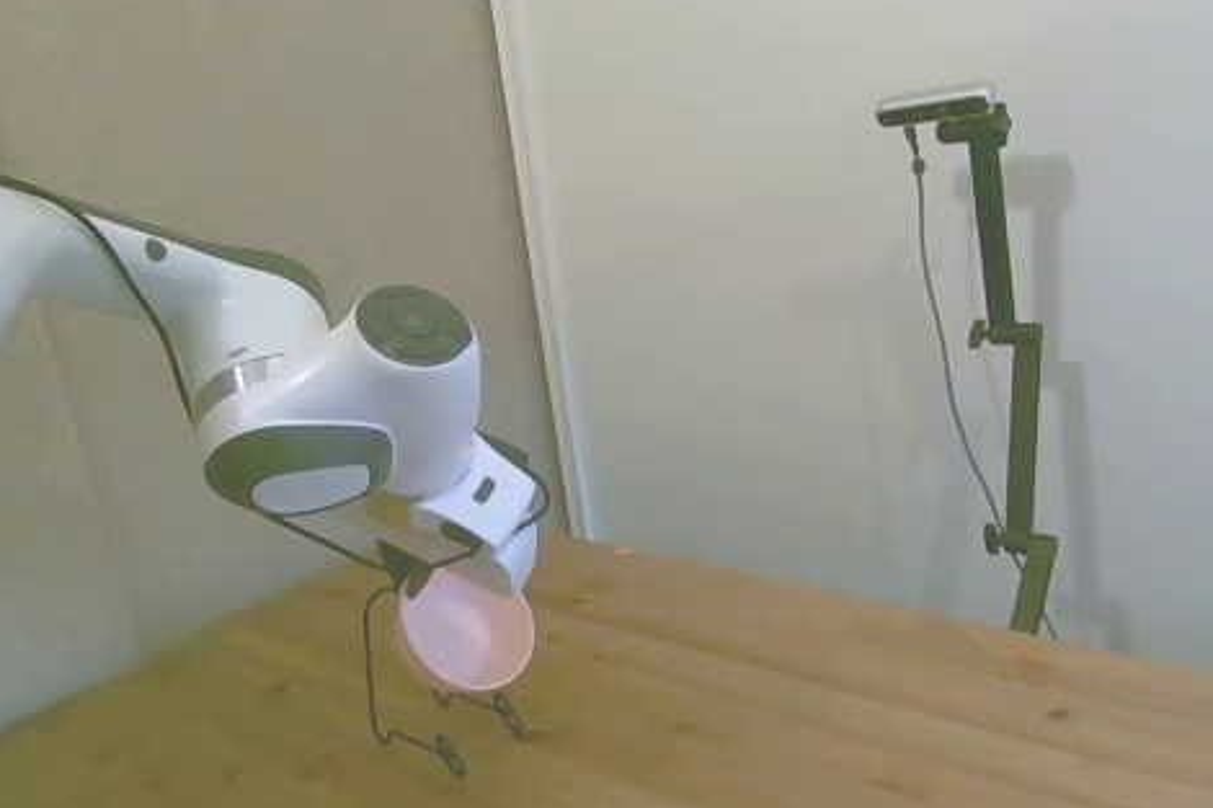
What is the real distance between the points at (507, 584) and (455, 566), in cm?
4.8
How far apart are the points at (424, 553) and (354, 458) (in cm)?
19.2
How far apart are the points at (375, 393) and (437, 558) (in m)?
0.22
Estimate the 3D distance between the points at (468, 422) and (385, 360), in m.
0.09
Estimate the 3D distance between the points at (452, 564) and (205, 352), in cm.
25.0
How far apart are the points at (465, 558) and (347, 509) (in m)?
0.10
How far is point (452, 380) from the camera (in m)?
0.61
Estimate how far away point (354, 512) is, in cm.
78.2
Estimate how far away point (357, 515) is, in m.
0.78
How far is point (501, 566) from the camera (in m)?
0.73
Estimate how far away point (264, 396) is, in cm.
59.3
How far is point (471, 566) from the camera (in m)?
0.77
